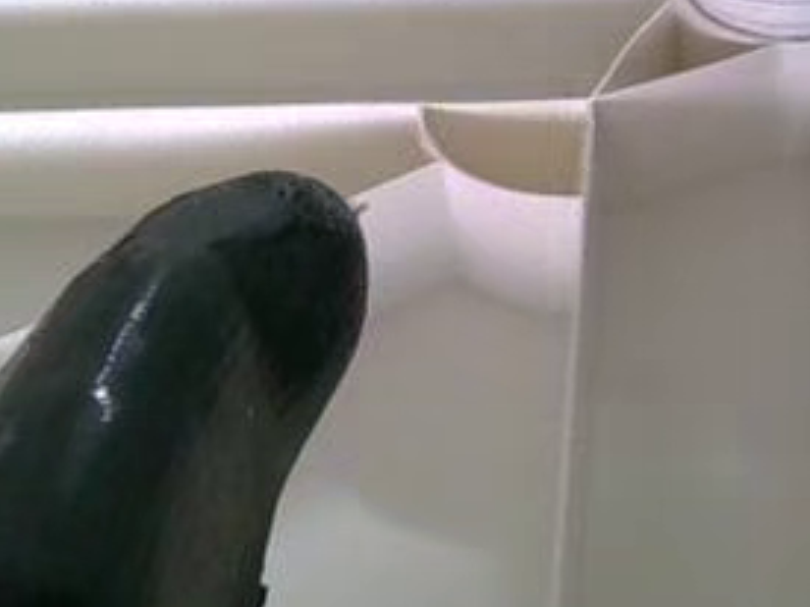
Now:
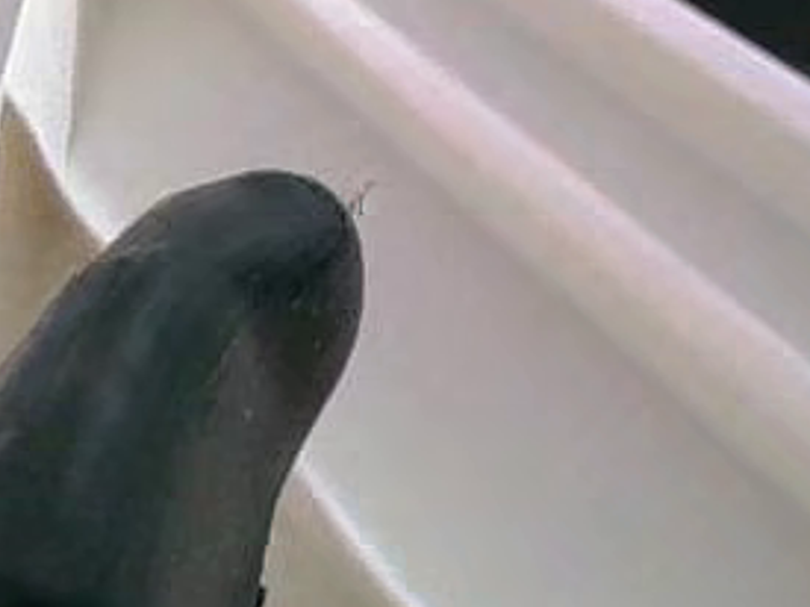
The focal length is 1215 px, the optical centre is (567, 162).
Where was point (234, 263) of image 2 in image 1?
on the gripper
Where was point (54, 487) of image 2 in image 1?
on the gripper
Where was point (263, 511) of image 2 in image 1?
on the gripper
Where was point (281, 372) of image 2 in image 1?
on the gripper
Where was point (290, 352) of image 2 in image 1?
on the gripper
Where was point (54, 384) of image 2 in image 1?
on the gripper
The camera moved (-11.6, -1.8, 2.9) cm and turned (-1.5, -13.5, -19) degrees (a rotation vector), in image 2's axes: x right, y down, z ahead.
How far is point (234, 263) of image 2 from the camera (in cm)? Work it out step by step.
Same point in image 1: it moves with the camera, so can't triangulate
Depth by eye ~ 8.0 cm
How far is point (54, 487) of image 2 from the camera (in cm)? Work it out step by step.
Same point in image 1: it moves with the camera, so can't triangulate
Depth by eye ~ 6.0 cm
